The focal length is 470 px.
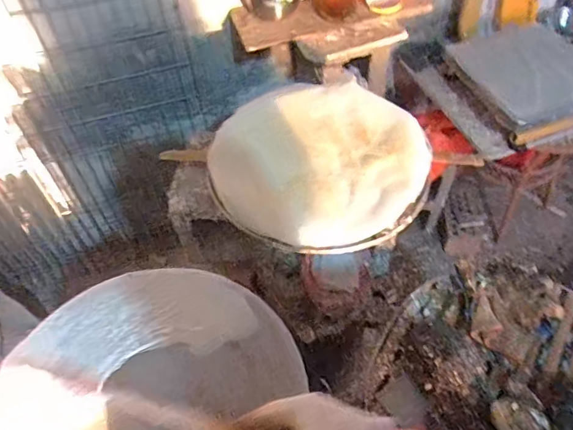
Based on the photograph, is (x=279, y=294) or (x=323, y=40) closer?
(x=279, y=294)

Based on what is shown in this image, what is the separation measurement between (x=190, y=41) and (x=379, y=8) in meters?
0.50

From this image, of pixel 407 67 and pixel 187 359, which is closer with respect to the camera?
pixel 187 359

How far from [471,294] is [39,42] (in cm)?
112.0

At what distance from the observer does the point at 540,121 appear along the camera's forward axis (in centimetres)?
113.8

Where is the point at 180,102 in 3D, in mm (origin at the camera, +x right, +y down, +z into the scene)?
(-307, -325, 1372)

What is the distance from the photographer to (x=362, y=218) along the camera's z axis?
736 millimetres

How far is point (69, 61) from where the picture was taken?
121.0cm

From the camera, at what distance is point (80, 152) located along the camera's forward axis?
139.6 cm

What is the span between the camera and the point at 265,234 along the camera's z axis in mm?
724

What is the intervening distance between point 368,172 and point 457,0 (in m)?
0.94

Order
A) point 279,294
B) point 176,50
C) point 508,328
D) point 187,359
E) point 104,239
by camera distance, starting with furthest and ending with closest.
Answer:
point 104,239
point 176,50
point 279,294
point 508,328
point 187,359

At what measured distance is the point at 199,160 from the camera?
2.751 feet

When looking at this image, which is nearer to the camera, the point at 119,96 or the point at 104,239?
the point at 119,96

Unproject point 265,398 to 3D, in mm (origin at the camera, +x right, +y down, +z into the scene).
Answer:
(-24, 218, 558)

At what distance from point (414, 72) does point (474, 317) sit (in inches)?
38.95

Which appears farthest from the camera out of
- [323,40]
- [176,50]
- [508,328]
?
[176,50]

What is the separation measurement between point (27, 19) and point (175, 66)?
1.162ft

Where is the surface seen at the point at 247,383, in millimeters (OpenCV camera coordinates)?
(-47, 202, 565)

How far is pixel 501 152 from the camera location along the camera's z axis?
1.22m

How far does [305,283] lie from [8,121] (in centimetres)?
94.1

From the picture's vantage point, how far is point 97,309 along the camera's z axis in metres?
0.62

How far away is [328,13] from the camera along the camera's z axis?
115.7cm
